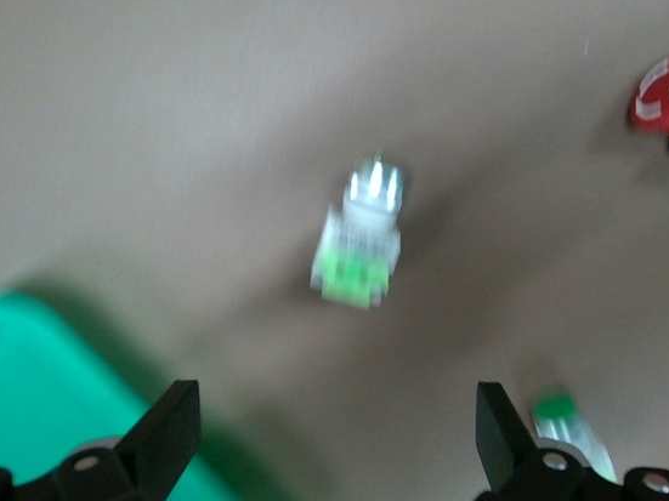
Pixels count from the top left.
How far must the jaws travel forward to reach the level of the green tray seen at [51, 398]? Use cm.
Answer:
9.7
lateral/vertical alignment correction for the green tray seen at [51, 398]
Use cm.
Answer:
17.1 to the left, then 5.1 down
